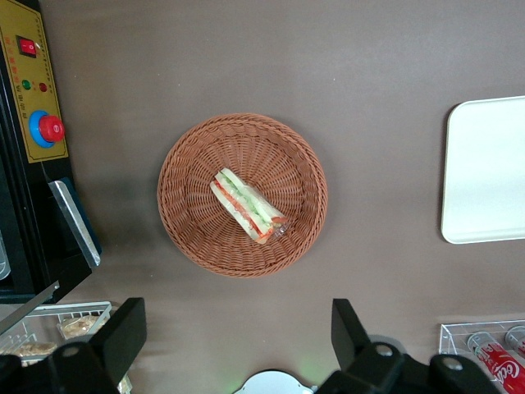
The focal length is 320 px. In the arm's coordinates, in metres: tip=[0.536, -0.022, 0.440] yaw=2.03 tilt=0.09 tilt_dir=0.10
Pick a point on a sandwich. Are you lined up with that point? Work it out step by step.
Sandwich: pixel (248, 205)
Going straight down, the gripper lands at: (263, 172)
Error right in the image ≈ -0.022 m
Error up in the image ≈ -0.040 m
Image right, in the arm's axes = (cos(yaw), sin(yaw)) = (cos(2.03), sin(2.03)) = (-0.443, 0.896)
Image up, in the arm's axes = (-sin(yaw), cos(yaw)) = (-0.896, -0.443)
Move = error right · image right + error up · image up = -0.022 · (-0.443, 0.896) + (-0.040) · (-0.896, -0.443) = (0.046, -0.002) m
Target = tip + move = (0.536, -0.022) + (0.046, -0.002) = (0.582, -0.024) m
Length of the move = √(0.046² + (-0.002)²) = 0.046 m
Lined up (within 0.02 m)? 0.046 ≥ 0.02, so no
